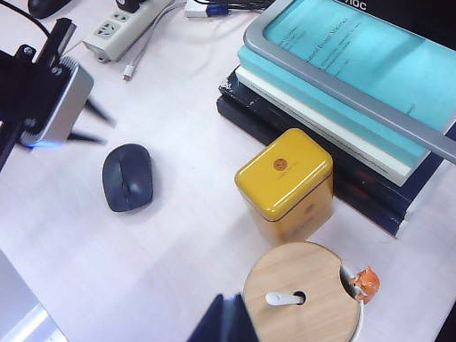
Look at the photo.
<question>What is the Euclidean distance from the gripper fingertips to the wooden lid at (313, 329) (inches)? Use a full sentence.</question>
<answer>The wooden lid at (313, 329) sits 11.2 in from the gripper's fingertips.</answer>
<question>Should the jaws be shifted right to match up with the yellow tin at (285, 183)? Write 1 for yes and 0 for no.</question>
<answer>1</answer>
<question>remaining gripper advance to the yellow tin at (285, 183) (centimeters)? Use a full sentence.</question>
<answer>In the gripper's forward direction, the gap from the tips to the yellow tin at (285, 183) measures 23.1 cm.</answer>
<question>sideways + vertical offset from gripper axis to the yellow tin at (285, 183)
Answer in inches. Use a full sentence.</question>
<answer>Aligning the claw with the yellow tin at (285, 183) in the tool frame takes 0.9 in right and 5.5 in down.</answer>
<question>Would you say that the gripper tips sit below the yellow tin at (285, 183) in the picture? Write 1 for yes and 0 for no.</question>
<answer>1.</answer>
